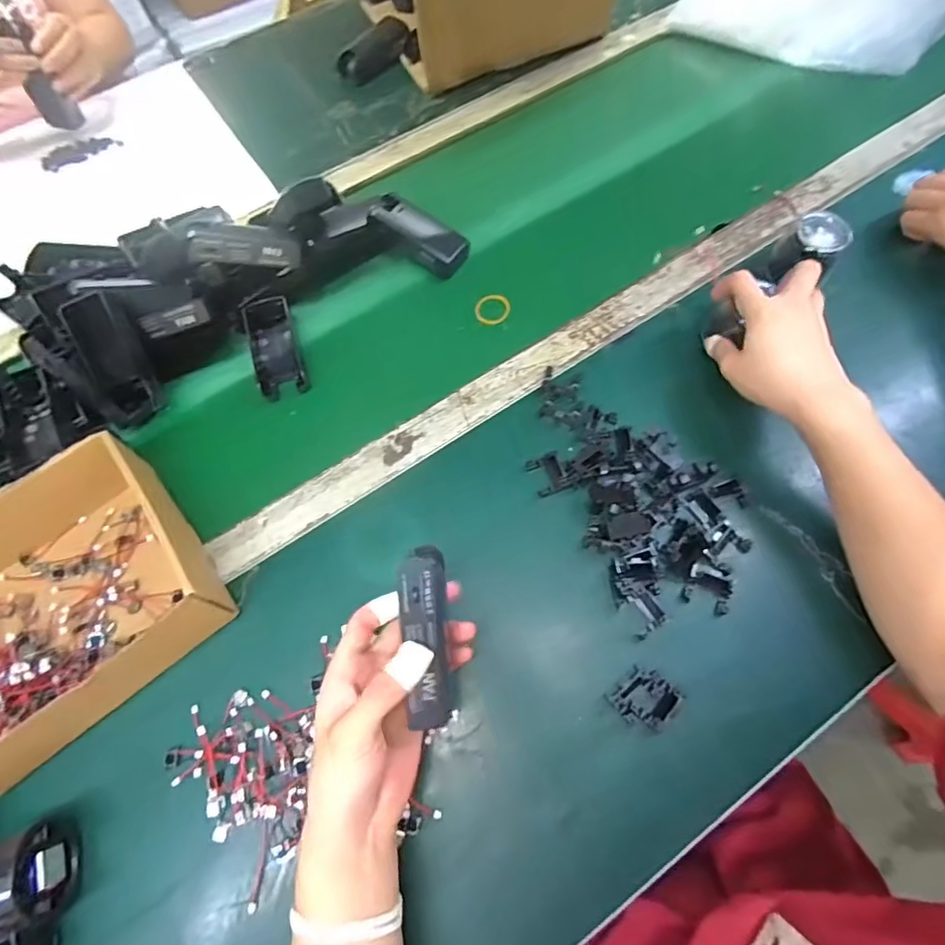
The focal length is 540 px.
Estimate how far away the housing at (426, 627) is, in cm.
33.0
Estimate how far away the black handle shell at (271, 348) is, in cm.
53.4
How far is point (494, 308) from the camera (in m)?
0.556
